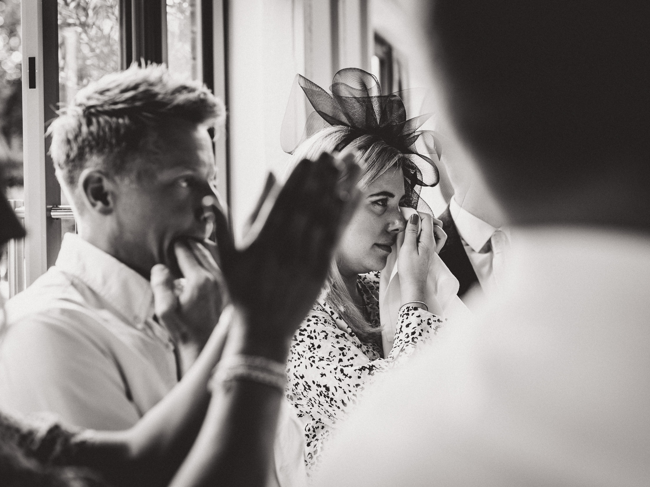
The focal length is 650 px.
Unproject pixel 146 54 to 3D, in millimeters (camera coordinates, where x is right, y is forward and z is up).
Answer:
(-548, 2014, 583)

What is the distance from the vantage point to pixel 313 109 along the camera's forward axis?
198cm

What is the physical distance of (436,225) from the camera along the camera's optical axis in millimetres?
2031

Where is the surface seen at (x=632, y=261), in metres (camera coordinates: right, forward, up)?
(0.20, 0.41, -0.01)

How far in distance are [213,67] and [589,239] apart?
228 centimetres

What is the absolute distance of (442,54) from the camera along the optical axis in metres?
0.46

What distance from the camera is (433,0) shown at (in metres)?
0.45

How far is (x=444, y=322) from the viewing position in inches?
63.6

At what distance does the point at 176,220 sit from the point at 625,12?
69 centimetres

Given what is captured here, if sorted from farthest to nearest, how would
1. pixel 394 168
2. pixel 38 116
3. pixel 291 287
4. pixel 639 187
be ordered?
pixel 394 168, pixel 38 116, pixel 291 287, pixel 639 187

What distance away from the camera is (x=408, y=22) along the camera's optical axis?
1.56 ft

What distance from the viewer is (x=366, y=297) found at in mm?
2043

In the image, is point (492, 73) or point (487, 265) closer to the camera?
point (492, 73)

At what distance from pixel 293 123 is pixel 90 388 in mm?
1436

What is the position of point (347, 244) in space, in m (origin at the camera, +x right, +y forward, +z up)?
(0.07, 1.92, 0.00)

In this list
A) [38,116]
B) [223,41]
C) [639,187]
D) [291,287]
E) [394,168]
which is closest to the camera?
[639,187]

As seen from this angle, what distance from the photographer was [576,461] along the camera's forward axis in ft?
1.25

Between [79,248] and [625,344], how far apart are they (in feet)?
2.56

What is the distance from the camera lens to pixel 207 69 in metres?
2.50

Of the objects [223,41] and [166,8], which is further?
[223,41]

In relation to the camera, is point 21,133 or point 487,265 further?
point 21,133

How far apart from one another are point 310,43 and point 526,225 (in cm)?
266

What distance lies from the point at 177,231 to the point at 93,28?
120 centimetres
